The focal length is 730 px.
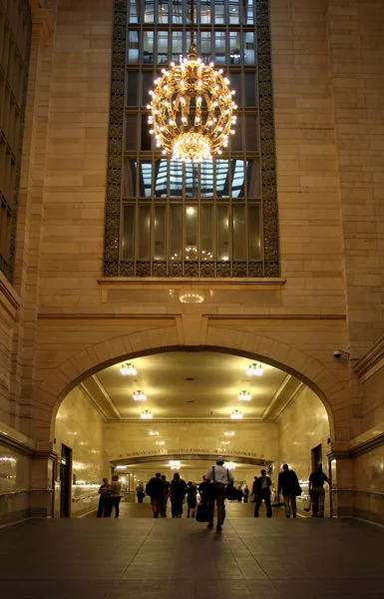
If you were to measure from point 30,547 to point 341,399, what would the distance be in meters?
9.52

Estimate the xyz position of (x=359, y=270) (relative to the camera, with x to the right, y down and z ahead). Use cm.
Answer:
(401, -70, 1745)

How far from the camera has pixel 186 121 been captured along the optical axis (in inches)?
487

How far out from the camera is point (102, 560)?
26.4ft

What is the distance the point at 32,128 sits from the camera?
18172 mm

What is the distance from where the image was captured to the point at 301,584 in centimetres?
648

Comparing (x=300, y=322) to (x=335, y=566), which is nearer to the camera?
(x=335, y=566)

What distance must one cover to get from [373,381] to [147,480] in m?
24.4

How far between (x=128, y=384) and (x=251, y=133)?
10015 millimetres

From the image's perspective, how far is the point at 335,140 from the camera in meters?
18.7

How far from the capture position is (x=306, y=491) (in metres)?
21.9

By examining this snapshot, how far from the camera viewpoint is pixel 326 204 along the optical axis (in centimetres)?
1833

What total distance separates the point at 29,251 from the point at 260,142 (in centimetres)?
662

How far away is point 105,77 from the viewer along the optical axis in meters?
19.5

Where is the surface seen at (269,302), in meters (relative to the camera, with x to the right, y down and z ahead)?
(1.88, 0.08, 17.59)

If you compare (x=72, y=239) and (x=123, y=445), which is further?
(x=123, y=445)

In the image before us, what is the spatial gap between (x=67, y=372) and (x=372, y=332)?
7.22 metres

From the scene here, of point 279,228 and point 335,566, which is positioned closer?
point 335,566

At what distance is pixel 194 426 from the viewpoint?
3212cm

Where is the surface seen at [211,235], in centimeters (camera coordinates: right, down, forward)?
(50, -162, 1838)

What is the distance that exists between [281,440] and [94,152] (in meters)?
15.9

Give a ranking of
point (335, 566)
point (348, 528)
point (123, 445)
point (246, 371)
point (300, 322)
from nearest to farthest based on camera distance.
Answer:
point (335, 566), point (348, 528), point (300, 322), point (246, 371), point (123, 445)

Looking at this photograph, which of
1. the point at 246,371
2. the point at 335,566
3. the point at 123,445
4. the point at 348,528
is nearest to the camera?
the point at 335,566
